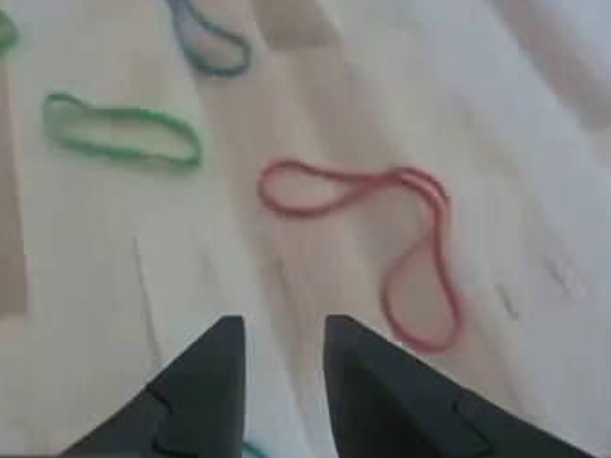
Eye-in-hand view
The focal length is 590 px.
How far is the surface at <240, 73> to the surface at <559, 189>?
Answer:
Approximately 15.8 cm
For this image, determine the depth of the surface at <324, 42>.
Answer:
Approximately 31.3 cm
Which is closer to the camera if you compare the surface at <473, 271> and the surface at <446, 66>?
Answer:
The surface at <473, 271>
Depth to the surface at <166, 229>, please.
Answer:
Approximately 24.0 cm
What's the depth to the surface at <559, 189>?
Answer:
Approximately 28.4 cm
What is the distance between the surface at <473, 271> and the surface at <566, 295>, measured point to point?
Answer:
Approximately 3.8 cm
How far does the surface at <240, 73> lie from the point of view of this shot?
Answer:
Approximately 29.3 cm
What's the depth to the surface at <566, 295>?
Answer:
Approximately 25.4 cm
